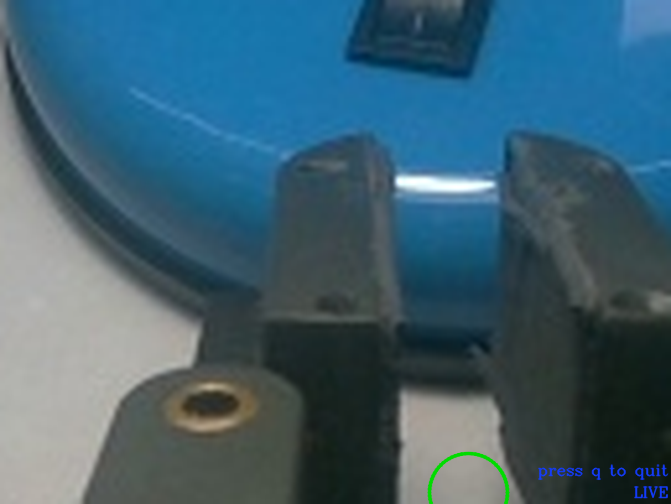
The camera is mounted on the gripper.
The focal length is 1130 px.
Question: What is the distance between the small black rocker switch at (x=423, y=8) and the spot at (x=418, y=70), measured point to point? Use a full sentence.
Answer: The straight-line distance between the small black rocker switch at (x=423, y=8) and the spot at (x=418, y=70) is 9 mm.

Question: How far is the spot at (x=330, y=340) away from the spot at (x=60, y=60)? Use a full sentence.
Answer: The straight-line distance between the spot at (x=330, y=340) and the spot at (x=60, y=60) is 86 mm.

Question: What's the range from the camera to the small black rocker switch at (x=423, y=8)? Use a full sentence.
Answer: The z-distance from the camera to the small black rocker switch at (x=423, y=8) is 137 mm.

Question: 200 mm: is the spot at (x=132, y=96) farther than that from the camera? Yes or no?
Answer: No.

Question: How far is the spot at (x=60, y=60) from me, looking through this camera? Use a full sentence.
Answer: In camera coordinates, the spot at (x=60, y=60) has a depth of 145 mm.

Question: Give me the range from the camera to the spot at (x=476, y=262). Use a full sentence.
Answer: The depth of the spot at (x=476, y=262) is 127 mm.

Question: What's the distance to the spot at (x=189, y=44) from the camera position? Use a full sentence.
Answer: Along the camera's viewing axis, the spot at (x=189, y=44) is 140 mm out.

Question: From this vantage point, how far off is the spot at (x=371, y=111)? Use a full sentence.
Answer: From the look of it, the spot at (x=371, y=111) is 132 mm from the camera.

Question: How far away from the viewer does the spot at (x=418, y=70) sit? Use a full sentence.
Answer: The camera sees the spot at (x=418, y=70) at a depth of 135 mm.

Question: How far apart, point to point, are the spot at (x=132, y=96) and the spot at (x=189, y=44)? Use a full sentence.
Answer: The distance of the spot at (x=132, y=96) from the spot at (x=189, y=44) is about 10 mm.

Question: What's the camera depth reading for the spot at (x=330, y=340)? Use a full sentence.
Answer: Along the camera's viewing axis, the spot at (x=330, y=340) is 72 mm out.

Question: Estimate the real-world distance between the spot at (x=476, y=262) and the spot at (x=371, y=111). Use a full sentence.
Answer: The distance from the spot at (x=476, y=262) to the spot at (x=371, y=111) is 22 mm.

